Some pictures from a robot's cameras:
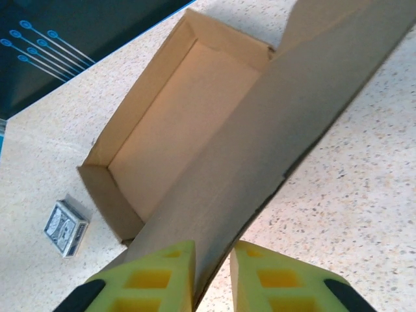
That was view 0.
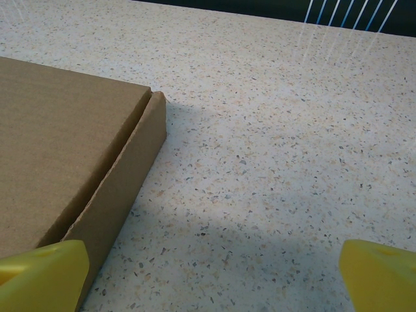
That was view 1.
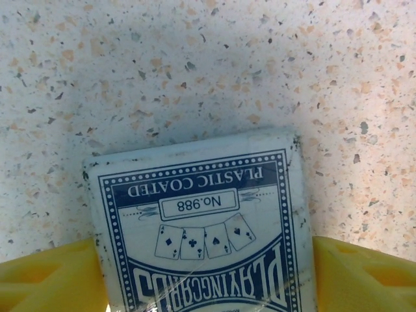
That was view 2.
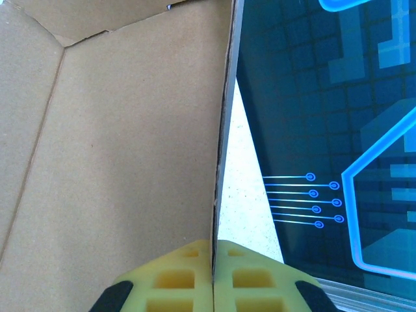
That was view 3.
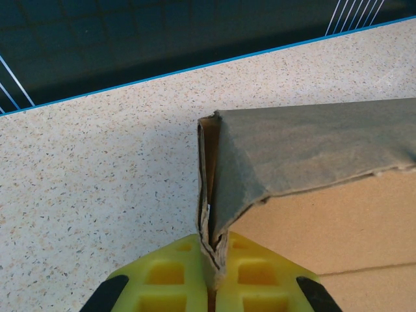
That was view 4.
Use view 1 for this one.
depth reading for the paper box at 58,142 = 144 mm
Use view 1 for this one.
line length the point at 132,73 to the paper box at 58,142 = 159 mm
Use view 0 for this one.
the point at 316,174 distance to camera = 264 mm
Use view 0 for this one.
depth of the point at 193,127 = 359 mm
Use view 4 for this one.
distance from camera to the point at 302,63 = 399 mm
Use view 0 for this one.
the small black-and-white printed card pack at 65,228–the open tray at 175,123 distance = 263 mm
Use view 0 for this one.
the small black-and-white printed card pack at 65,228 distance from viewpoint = 428 mm
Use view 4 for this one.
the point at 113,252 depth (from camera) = 226 mm
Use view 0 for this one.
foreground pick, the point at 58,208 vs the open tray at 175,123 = the open tray at 175,123
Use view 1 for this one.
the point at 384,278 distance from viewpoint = 71 mm
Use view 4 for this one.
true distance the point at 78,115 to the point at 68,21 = 107 mm
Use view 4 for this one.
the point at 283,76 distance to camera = 378 mm
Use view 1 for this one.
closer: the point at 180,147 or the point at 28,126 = the point at 28,126
